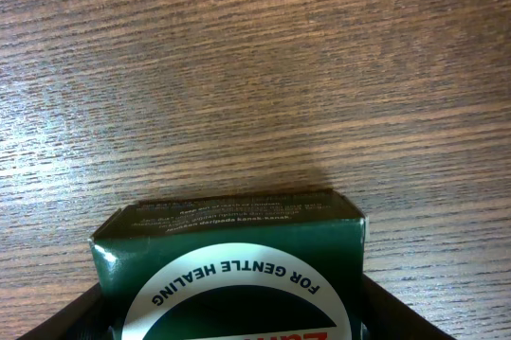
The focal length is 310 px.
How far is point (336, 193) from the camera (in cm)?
8.9
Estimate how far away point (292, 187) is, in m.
0.093
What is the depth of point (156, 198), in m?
0.096
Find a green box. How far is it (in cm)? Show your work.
Pixel: (226, 268)
Opposite edges: (97, 268), (362, 264)
Span in the image = sqrt((362 - 97)^2 + (268 - 264)^2) = 265 px
Physical span: about 6.1 cm
Depth = focal length * physical span / span in the image = 310 * 6.1 / 265 = 7.1 cm
